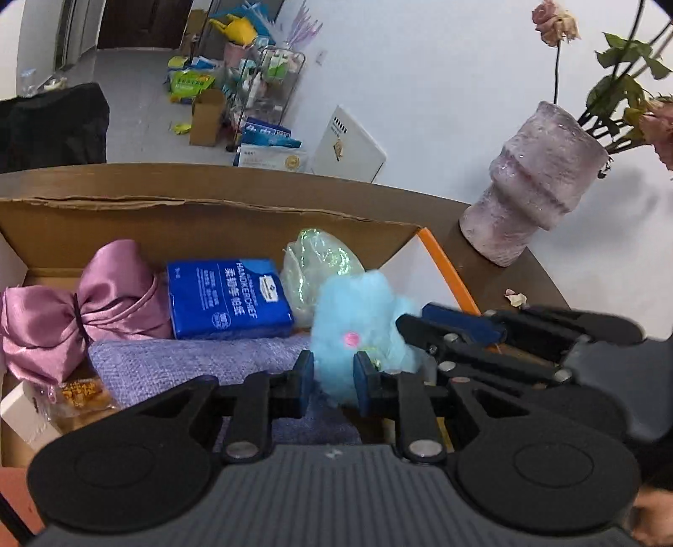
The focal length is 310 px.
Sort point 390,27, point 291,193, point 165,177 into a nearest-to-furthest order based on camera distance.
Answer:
point 165,177 < point 291,193 < point 390,27

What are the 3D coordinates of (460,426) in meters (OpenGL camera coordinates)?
(0.035, -0.041, -0.077)

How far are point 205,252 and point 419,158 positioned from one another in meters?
0.81

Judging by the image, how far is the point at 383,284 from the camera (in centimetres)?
19.1

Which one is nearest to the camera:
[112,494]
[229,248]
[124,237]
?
[112,494]

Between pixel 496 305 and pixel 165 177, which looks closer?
pixel 165 177

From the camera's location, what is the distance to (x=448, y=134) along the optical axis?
75.0 centimetres

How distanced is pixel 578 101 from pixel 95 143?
1.15 meters

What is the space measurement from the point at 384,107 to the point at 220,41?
6.357 ft

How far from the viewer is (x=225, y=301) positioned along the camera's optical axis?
0.18 metres

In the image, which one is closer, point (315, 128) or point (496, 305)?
point (496, 305)

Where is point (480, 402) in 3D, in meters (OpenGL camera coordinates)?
(0.044, -0.037, -0.085)

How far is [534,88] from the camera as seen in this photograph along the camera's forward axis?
19.99 inches

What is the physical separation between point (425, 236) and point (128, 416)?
23.2cm

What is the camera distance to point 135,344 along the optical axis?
0.409 ft

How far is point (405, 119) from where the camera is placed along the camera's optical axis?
0.88 metres

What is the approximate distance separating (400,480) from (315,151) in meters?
1.46

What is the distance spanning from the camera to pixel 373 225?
22.7 cm

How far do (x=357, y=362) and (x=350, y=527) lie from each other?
92 millimetres

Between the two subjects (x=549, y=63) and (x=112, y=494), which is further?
(x=549, y=63)

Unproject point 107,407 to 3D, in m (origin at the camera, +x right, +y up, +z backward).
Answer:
(-0.119, -0.066, -0.122)

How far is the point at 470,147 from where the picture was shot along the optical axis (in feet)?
2.28

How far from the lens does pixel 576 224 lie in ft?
1.56
